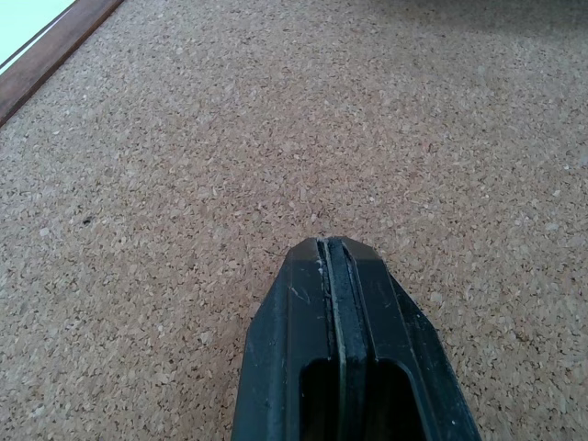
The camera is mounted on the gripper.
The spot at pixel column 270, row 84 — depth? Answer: 143 millimetres
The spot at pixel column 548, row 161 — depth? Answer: 121 millimetres
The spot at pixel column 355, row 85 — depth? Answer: 142 millimetres
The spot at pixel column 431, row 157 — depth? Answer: 123 millimetres
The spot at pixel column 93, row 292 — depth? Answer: 103 millimetres
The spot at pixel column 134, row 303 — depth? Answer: 101 millimetres
